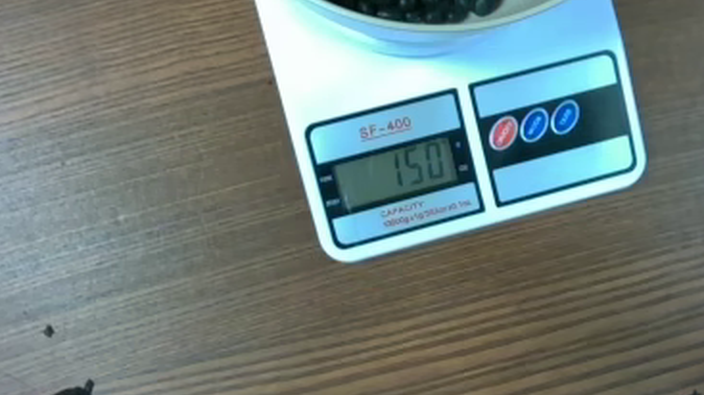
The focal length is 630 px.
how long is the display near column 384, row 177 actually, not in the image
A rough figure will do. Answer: 0.05m
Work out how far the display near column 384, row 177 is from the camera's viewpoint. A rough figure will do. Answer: 0.27m
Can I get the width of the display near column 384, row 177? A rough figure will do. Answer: 0.02m
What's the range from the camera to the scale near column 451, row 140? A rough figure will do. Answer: 0.27m
